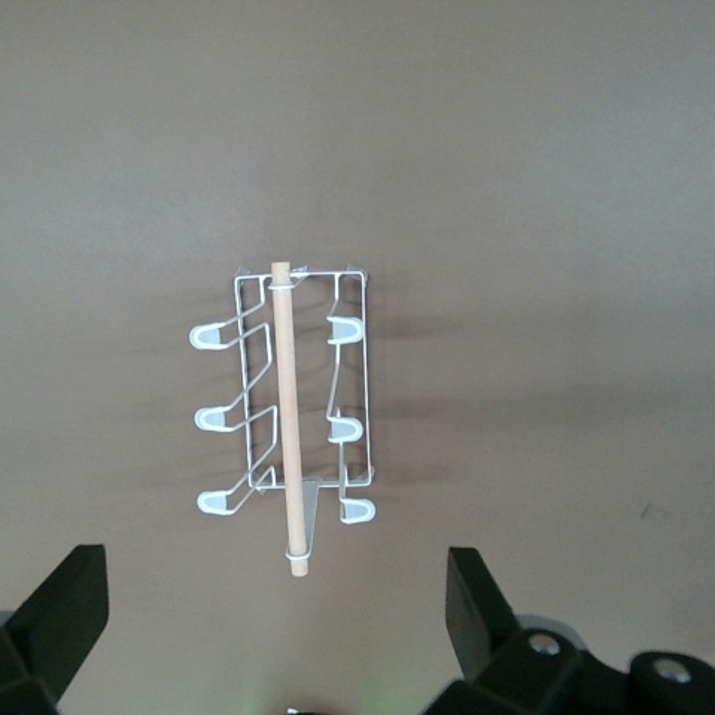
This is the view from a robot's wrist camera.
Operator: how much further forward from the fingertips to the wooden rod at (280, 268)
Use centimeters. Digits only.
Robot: 26.6
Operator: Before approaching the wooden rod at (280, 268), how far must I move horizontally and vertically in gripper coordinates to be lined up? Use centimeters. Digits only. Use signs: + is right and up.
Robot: [-1.4, 10.8]
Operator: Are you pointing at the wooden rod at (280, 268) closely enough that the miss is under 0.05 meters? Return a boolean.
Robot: false
